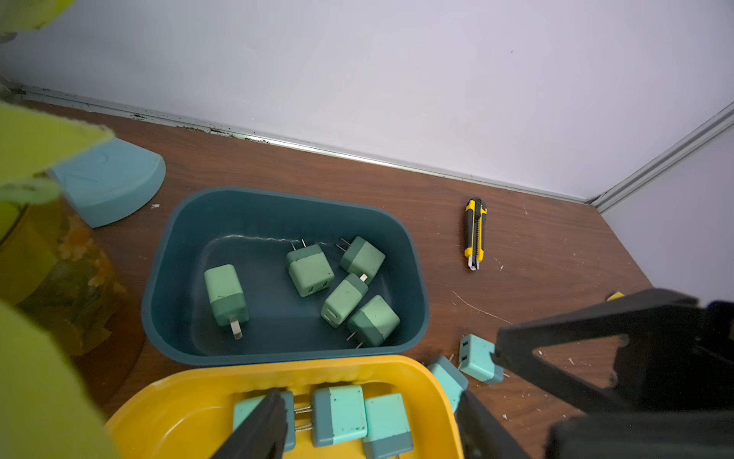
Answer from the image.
- Which way would a fan aimed from the pale blue block at (x=478, y=365) at the teal plug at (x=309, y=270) push the air, right or left as seen by the camera?
- left
- If the frame were rotated by two half-turns, where would the pale blue block at (x=478, y=365) sit relative to the teal plug, left or right?
- right
- Which side of the image is free of the dark teal bin at (x=241, y=227), left or right?
- right
- Which way should the gripper drift, left or right, to steer clear of the dark teal bin at (x=241, y=227)?
- right
- If the image were rotated 180 degrees, which side would the yellow tray at (x=174, y=421) be on, right or left?
- right
- In pixel coordinates where y counts downward from the top row, which of the teal plug or the pale blue block at (x=478, y=365) has the smaller y value?
- the teal plug
